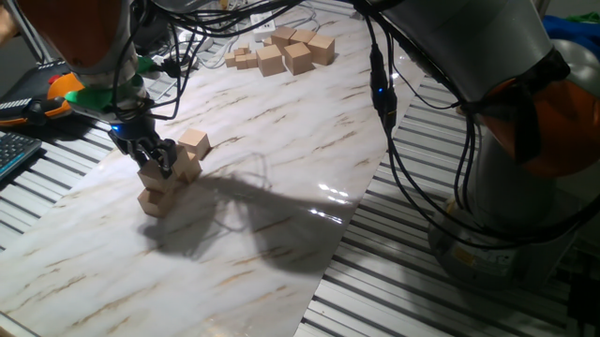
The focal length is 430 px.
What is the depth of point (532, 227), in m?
0.65
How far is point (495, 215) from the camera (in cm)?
66.5
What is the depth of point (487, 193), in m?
0.67
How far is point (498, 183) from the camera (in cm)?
66.2
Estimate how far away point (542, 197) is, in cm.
64.6
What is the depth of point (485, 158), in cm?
67.8
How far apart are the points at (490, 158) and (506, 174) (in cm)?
3.4
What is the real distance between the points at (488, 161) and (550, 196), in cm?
10.0
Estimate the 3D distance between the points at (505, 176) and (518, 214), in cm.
6.0
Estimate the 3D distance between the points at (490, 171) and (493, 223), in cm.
8.1
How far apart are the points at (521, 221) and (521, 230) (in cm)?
2.0
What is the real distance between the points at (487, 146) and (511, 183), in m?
0.07
